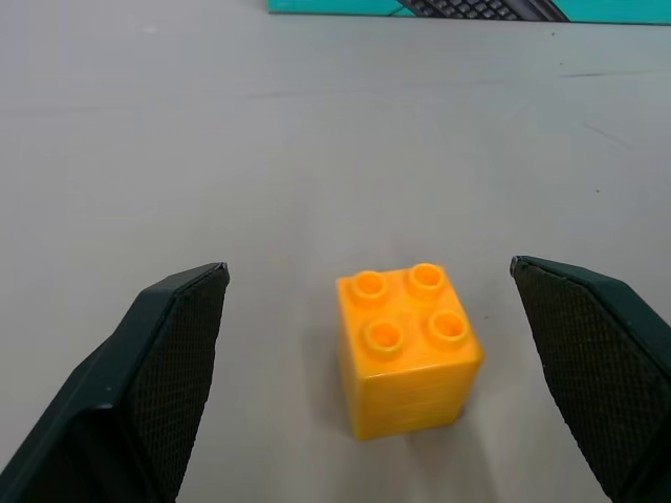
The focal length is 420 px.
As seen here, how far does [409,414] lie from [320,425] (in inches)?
1.06

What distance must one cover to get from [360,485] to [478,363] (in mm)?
47

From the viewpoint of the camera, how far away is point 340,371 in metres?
0.133

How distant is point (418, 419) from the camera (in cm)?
11.8

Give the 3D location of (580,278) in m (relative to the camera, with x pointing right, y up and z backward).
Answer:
(0.045, -0.005, -0.075)

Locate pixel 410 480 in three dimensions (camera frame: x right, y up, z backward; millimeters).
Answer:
(21, -63, -113)

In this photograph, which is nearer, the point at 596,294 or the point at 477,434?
the point at 596,294

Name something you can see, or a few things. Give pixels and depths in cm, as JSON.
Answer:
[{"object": "yellow cube", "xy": [408, 351], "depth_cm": 10.5}]

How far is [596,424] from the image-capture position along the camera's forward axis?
6.9cm

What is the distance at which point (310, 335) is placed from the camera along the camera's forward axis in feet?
0.458

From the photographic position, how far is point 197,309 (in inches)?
3.11

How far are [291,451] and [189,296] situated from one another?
0.065 metres

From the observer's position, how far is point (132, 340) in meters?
0.063

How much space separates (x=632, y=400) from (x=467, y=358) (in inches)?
1.71

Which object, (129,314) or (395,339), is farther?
(395,339)

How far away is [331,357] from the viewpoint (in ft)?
0.446

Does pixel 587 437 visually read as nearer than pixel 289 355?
Yes

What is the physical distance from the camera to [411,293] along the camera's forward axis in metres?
0.117
